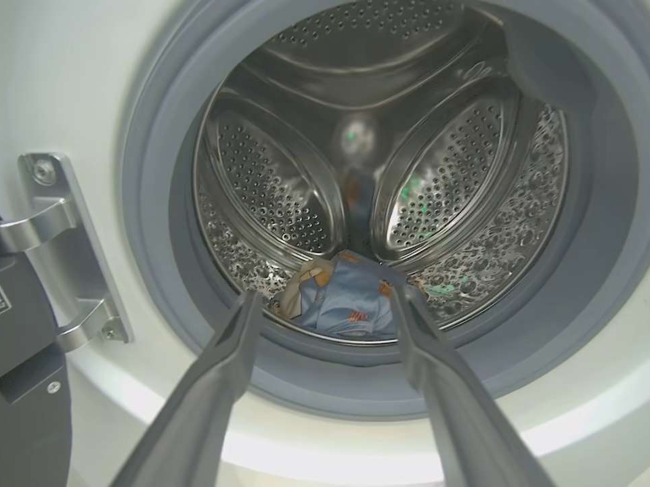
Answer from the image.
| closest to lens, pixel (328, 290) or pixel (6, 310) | pixel (6, 310) |
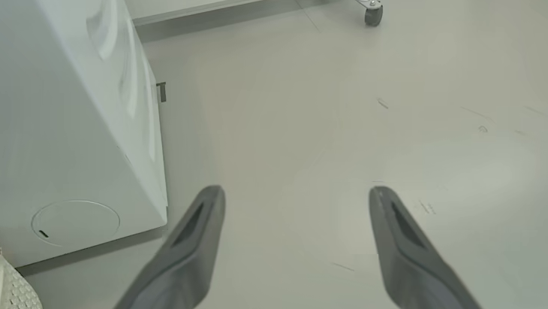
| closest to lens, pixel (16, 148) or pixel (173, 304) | pixel (173, 304) |
